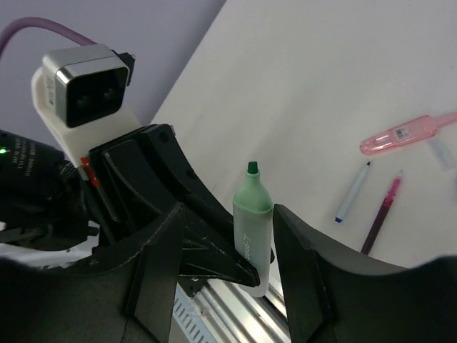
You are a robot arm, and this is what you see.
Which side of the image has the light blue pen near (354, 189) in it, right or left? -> right
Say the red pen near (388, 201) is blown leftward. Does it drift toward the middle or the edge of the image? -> the middle
